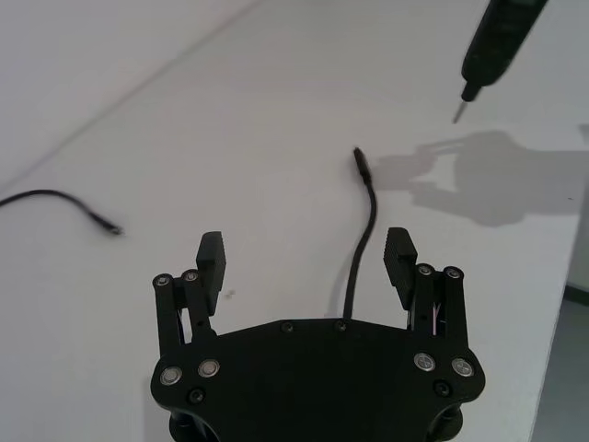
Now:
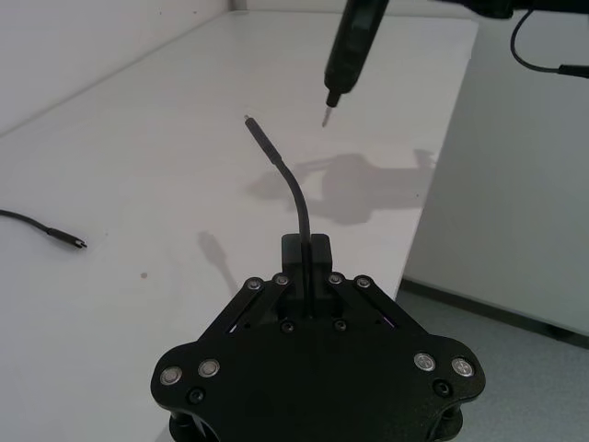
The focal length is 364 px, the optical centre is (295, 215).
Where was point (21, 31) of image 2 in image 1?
[81, 14]
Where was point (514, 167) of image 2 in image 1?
out of view
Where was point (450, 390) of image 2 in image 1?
on the gripper
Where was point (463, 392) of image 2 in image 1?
on the gripper
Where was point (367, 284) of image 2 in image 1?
on the gripper
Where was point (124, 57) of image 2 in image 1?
[184, 29]
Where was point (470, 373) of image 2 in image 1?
on the gripper
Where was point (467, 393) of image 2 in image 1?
on the gripper
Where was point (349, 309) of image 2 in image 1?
on the gripper
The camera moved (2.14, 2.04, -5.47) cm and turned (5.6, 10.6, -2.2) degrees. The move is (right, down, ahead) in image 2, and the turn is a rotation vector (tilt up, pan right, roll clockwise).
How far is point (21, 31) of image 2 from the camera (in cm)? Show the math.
In image 1: (81, 14)
Lens distortion: small
Without the rotation = (81, 14) rotated by (-5.6, -10.6, 2.2) degrees = (2, 25)
Shift in x = 2 - 21 = -19 px
Pixels from centre = 2 - 295 = -293 px
Depth = (focal length × move right - pixels from centre × move ahead) / shift = (364 × 2.14 - (-293) × (-5.47)) / (-19) = (778.96 - 1602.71) / (-19) = -823.75 / (-19) = 43.4 cm
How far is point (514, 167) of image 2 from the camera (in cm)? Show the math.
In image 1: out of view, so can't triangulate
Estimated depth ≈ 64.2 cm
